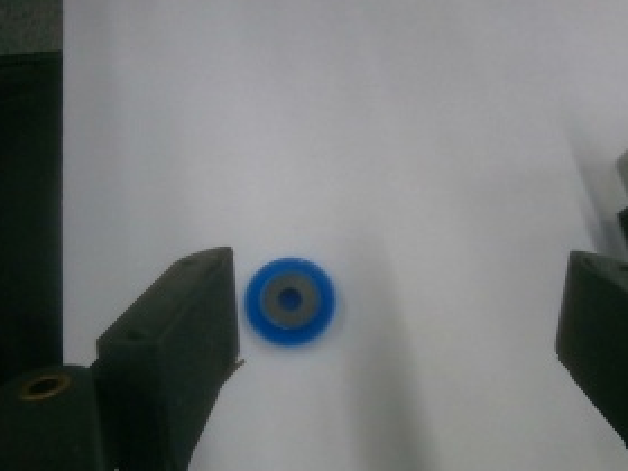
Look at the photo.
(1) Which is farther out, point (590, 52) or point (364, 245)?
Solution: Point (590, 52)
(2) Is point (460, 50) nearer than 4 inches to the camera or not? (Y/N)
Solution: N
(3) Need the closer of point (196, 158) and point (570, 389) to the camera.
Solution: Point (570, 389)
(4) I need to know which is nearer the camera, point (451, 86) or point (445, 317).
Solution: Point (445, 317)
